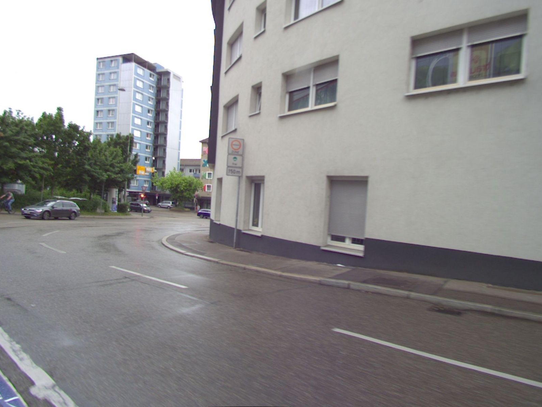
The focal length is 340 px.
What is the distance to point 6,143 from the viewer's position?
26935mm

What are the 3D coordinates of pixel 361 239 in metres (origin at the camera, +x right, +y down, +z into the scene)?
(2.54, 0.99, 9.64)

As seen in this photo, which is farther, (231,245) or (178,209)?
(178,209)

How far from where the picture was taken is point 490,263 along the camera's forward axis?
7197 millimetres

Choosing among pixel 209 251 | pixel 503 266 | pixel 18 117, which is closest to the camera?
pixel 503 266

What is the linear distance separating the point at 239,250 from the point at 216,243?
2.83m

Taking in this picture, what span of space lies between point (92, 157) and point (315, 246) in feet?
122

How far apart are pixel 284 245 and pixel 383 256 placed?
3158 millimetres

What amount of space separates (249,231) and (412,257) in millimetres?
6077

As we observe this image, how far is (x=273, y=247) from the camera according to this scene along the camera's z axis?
11.0 metres

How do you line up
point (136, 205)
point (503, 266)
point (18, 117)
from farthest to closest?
point (136, 205), point (18, 117), point (503, 266)

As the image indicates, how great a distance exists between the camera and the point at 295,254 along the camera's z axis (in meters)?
10.3

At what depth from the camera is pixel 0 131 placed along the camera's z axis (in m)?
28.7

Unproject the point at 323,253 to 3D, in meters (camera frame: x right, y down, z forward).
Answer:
(1.46, 1.35, 9.60)

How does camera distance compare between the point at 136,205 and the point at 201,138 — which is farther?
the point at 201,138

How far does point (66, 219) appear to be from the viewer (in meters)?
24.9

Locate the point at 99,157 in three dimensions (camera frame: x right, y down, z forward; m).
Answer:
(-19.84, -5.20, 38.05)

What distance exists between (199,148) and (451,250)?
238 ft

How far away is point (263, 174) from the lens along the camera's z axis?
12.0m

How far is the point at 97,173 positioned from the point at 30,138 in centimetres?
945

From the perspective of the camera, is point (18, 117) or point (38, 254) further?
point (18, 117)

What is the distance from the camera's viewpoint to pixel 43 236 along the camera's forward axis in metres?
13.8

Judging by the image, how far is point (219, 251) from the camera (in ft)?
37.9
